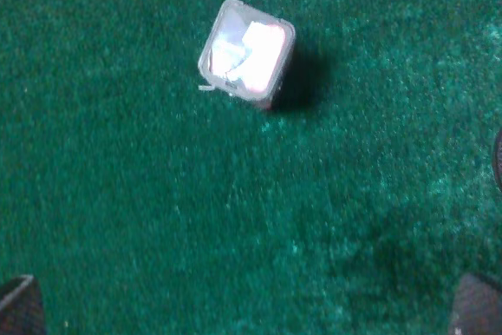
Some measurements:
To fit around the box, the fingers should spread 43 millimetres.
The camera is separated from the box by 279 millimetres.
